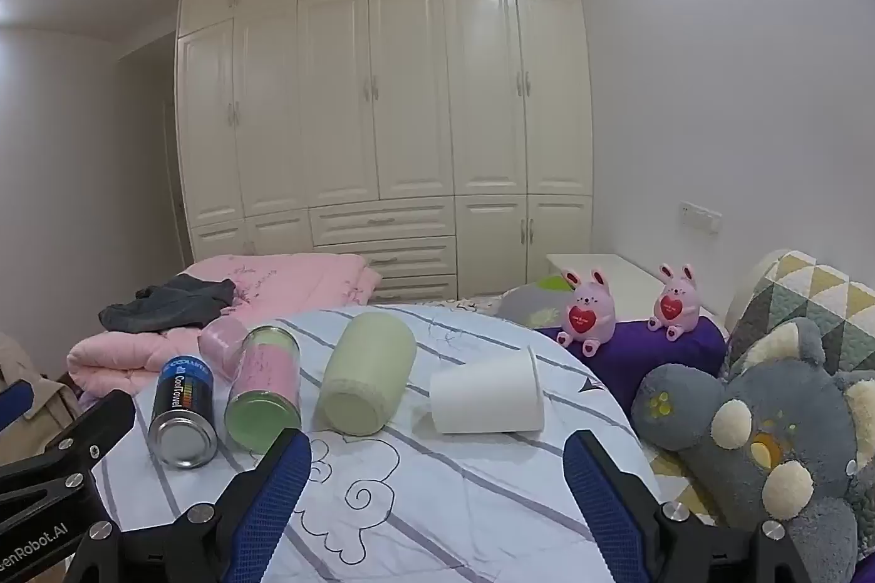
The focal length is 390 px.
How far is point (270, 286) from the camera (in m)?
1.234
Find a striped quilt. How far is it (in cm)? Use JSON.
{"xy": [436, 576], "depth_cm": 19.6}
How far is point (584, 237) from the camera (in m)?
2.054
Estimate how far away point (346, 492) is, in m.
0.262
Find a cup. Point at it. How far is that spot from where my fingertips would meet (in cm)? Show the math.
Where the fingertips would meet: pixel (438, 441), depth ≈ 12.9 cm
Cup: pixel (496, 395), depth ≈ 28.7 cm
Ahead = object depth − fingertip depth = 28.7 − 12.9 = 15.8 cm
Right of the fingertips ≈ 4.5 cm
Down from the fingertips ≈ 0.9 cm
Straight-line distance = √(ahead² + right² + down²) = √(15.8² + 4.5² + 0.9²) = 16.5 cm
